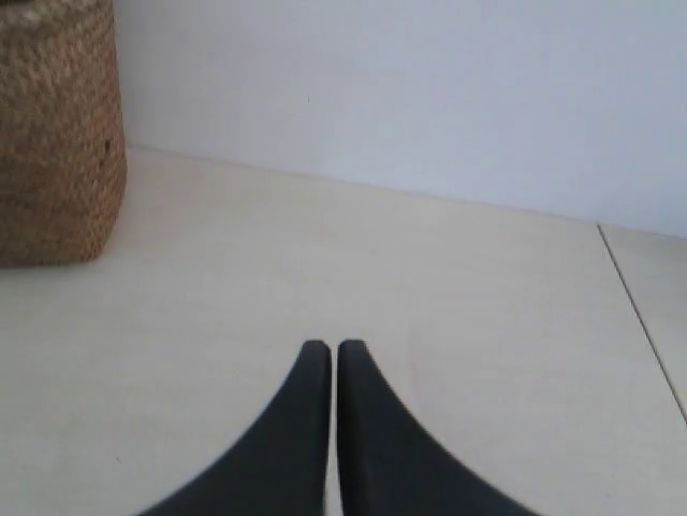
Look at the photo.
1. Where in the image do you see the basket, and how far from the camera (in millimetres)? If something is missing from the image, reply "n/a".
[59, 139], 401 millimeters
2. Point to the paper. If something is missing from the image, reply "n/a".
n/a
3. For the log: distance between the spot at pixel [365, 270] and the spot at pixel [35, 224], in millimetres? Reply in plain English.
Looks like 298 millimeters.
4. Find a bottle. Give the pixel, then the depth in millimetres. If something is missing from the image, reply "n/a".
n/a
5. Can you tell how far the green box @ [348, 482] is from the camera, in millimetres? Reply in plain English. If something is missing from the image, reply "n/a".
n/a
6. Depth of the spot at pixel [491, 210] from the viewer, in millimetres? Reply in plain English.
It's 646 millimeters away.
